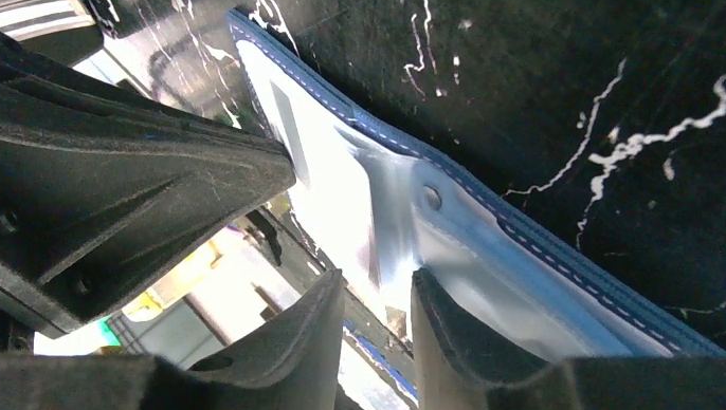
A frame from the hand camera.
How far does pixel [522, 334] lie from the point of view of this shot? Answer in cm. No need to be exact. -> 11 cm
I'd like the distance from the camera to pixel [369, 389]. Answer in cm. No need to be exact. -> 49 cm
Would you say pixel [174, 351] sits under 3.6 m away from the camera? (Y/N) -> Y
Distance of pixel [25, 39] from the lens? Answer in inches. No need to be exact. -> 10 in
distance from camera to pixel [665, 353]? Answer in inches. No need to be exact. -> 3 in
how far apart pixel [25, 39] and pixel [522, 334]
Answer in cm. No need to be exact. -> 28 cm
